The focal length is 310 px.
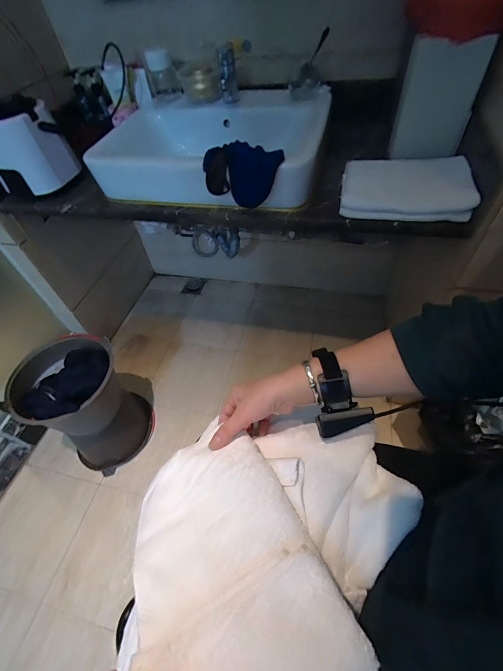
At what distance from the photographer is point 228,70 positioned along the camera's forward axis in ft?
2.490

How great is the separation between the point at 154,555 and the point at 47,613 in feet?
2.645

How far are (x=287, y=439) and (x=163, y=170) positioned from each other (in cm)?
60.5

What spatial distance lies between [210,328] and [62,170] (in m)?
0.748

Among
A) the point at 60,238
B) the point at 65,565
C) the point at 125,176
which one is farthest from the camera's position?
the point at 60,238

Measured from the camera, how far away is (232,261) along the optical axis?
4.863ft

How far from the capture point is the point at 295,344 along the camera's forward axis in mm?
1260

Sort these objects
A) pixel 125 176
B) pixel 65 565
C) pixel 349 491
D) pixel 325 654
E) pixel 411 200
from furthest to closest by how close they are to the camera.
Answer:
pixel 65 565 → pixel 125 176 → pixel 411 200 → pixel 349 491 → pixel 325 654

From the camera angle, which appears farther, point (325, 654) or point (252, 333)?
point (252, 333)

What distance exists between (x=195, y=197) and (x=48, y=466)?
100.2 centimetres

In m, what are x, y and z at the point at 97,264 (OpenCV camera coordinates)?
(-0.664, -0.305, 1.335)

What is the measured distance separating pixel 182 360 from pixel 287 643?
1.105 metres

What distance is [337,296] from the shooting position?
1.456m

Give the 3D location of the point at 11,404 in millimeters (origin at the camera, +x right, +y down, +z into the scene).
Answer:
(-606, 173, 782)

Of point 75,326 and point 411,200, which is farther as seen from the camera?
point 75,326

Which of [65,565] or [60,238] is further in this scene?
[60,238]

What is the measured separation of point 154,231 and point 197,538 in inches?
52.70

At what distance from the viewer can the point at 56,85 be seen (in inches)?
35.41

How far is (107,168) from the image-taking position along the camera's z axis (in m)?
0.709

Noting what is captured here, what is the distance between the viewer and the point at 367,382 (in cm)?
37.2

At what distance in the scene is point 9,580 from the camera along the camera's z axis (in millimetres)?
869

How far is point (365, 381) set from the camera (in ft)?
1.220

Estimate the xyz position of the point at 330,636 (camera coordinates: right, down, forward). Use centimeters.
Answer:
(6.5, 24.7, 25.5)
